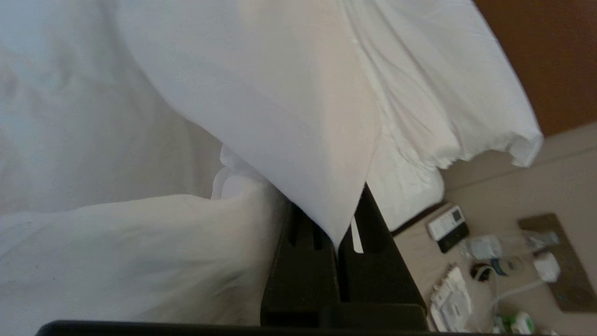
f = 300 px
(1) If I'm looking through this camera, how far away is the point at (79, 115)? Use millimeters. Leave out the unit.
Solution: 349
(2) Give the 3D distance separating the point at (130, 111) and the point at (96, 115). Use millimeters. Leave out the unit.
Solution: 38
(3) Find the depth of the point at (130, 157). Use millimeters. Leave out the unit.
Solution: 367
(4) How far do you reckon the point at (515, 255) is from the point at (79, 115)? Use millimeters. Leave out the unit.
Solution: 1065
(5) Estimate the camera's range to the point at (519, 235). Use millimeters. Leave out the unit.
Solution: 854
(6) Is the point at (96, 115) in front of the point at (515, 255), as seen from the camera? (Y/N)
Solution: Y.
(7) Tell me the distance from the viewpoint to the point at (130, 111). Use millimeters. Leave out the unit.
Solution: 367
